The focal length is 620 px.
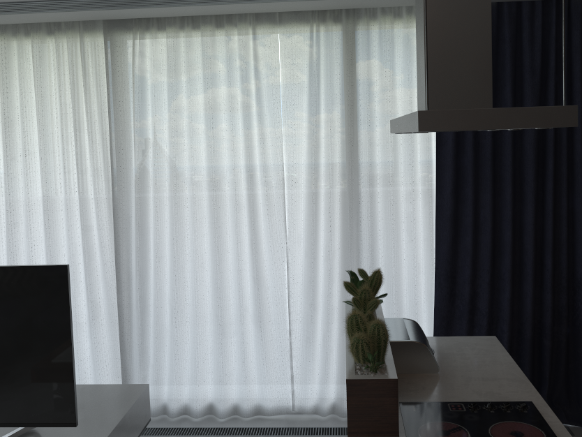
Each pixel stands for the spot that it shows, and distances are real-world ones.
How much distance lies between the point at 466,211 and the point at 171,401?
2.23m

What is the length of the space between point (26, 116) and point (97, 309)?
1.32 metres

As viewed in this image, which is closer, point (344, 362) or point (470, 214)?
point (470, 214)

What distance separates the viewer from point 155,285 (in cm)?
399

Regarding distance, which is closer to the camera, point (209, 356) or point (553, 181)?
point (553, 181)

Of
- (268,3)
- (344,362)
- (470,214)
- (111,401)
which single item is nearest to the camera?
(111,401)

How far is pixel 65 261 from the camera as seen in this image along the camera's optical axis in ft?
13.5

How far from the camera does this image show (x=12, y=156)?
399cm

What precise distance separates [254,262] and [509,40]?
6.69ft

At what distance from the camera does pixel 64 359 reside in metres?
2.70

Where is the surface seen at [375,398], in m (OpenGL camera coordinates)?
(0.29, -0.62, -2.15)

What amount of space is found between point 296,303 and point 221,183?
893mm

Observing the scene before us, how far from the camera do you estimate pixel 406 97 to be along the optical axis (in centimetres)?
372

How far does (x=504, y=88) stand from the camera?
3.61 m

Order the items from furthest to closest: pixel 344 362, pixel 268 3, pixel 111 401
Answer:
pixel 344 362
pixel 268 3
pixel 111 401

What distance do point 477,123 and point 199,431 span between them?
295 cm

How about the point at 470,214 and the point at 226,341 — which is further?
the point at 226,341

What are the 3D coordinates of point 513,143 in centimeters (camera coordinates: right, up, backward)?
(132, 45, -361)

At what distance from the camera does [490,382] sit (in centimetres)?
258

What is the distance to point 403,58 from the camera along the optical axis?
371 centimetres

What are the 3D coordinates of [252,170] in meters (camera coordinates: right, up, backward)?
(-0.24, 0.30, -3.82)

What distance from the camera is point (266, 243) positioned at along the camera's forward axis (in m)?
3.93

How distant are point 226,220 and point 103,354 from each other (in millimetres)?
1204
